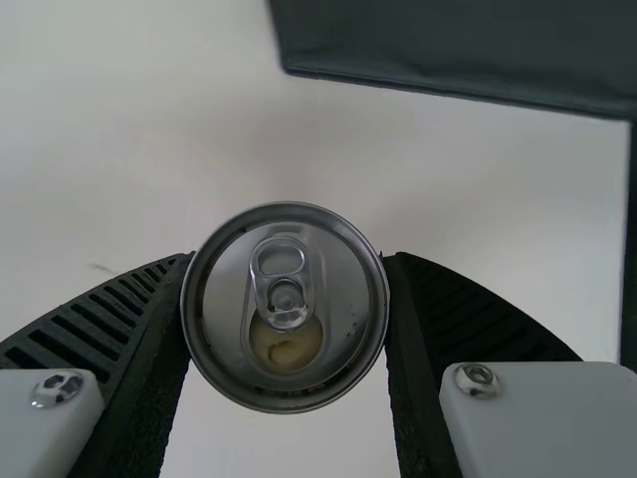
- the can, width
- about 0.05 m
